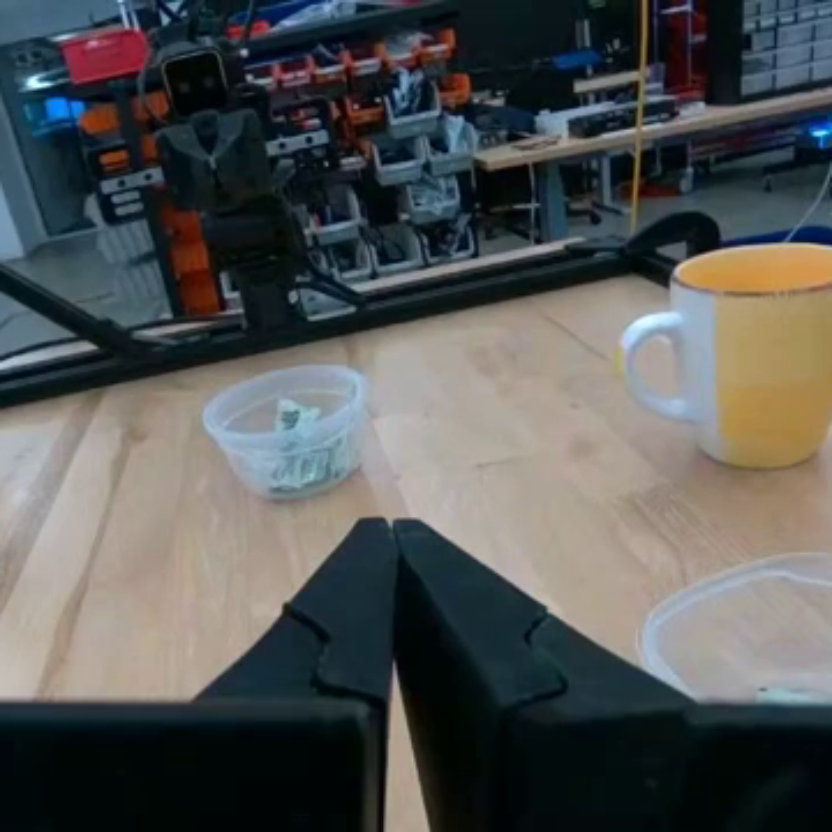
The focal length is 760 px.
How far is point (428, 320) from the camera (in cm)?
73.3
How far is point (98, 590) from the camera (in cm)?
42.3
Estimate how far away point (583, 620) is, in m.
0.328
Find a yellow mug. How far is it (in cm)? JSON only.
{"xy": [763, 324], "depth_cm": 35.5}
